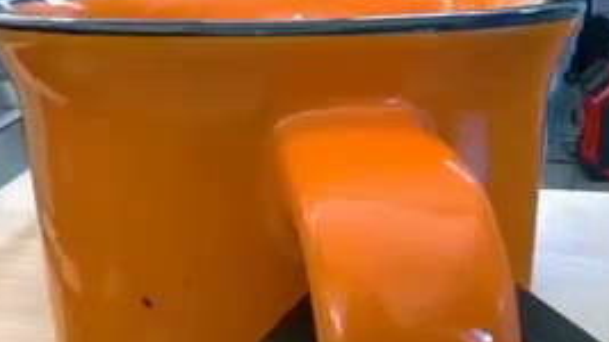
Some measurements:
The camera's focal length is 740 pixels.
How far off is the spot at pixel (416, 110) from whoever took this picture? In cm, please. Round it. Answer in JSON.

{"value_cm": 10}

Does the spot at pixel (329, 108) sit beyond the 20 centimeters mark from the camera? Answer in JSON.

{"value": false}

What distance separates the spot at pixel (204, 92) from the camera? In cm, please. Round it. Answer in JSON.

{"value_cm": 10}

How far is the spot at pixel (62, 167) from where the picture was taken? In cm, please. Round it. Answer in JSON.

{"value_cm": 12}

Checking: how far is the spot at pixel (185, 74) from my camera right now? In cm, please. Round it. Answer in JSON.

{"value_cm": 10}

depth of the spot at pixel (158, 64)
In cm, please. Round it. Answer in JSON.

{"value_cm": 10}

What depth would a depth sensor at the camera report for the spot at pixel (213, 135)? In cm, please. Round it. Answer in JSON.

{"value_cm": 10}

